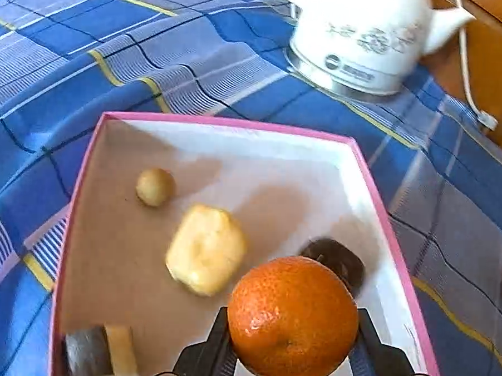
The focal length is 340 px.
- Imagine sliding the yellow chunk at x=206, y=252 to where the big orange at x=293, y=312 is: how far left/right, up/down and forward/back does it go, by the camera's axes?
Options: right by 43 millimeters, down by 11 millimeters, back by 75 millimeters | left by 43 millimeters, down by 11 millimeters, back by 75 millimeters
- right by 43 millimeters, down by 11 millimeters, back by 75 millimeters
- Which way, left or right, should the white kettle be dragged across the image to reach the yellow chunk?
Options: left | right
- left
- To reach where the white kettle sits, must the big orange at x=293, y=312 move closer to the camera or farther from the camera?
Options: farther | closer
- farther
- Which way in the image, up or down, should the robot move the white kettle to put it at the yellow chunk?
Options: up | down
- down
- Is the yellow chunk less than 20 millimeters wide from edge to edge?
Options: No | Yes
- No
